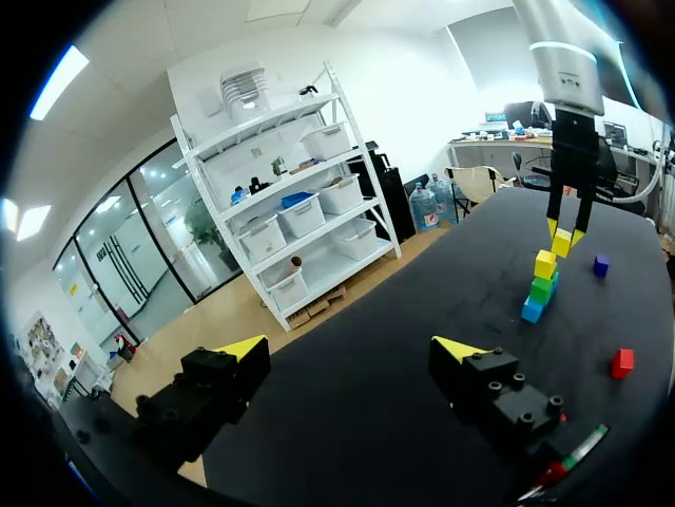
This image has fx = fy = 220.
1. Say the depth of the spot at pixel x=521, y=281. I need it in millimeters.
Approximately 321mm
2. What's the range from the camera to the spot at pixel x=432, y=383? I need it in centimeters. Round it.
Approximately 25cm
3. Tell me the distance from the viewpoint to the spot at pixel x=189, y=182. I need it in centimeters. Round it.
Approximately 211cm
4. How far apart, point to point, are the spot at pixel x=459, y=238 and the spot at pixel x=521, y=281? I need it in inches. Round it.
Approximately 9in
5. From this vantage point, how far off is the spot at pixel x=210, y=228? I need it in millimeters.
Approximately 2460mm
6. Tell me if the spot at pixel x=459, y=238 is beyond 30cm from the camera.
Yes
